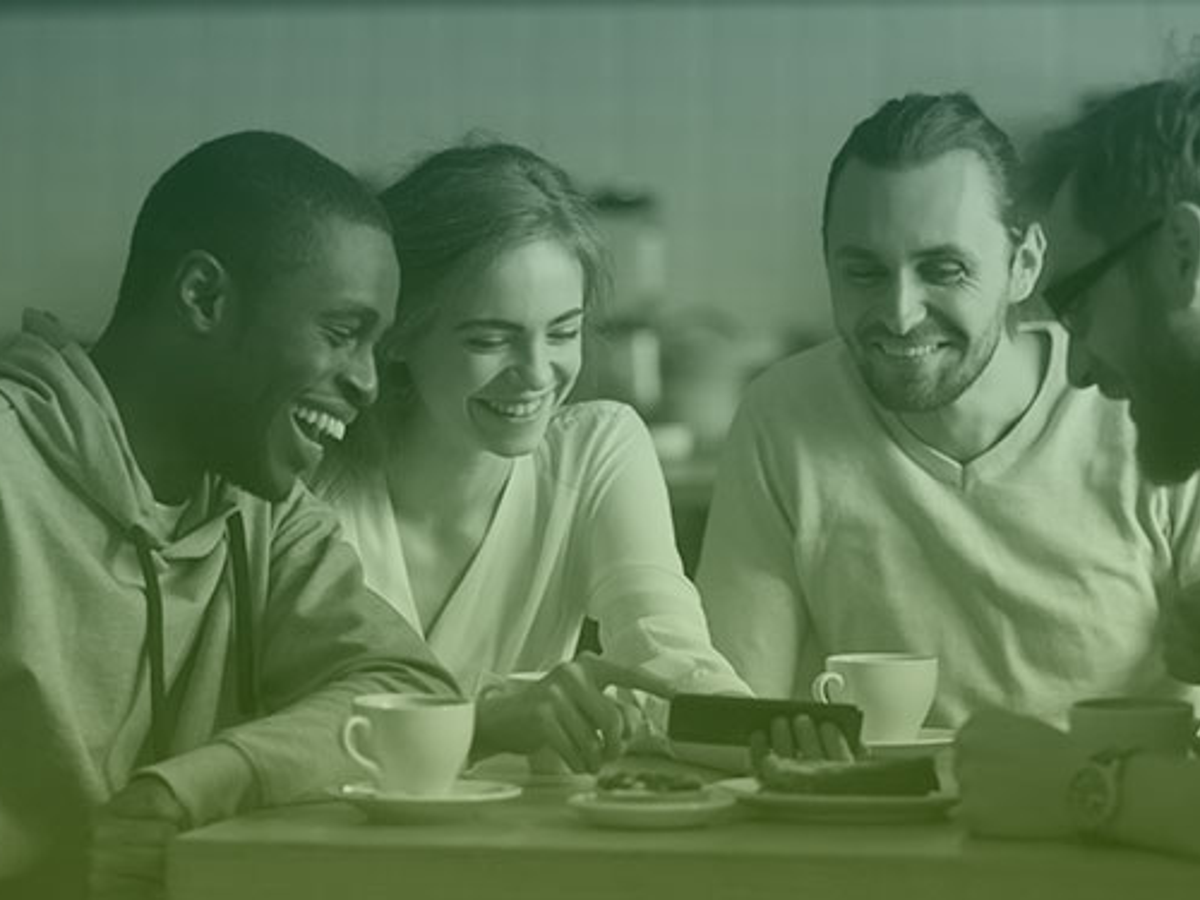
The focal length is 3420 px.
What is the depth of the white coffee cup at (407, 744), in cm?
244.5
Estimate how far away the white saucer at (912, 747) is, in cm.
266.1
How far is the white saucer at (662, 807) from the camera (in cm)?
238.3
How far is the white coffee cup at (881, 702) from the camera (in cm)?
270.2
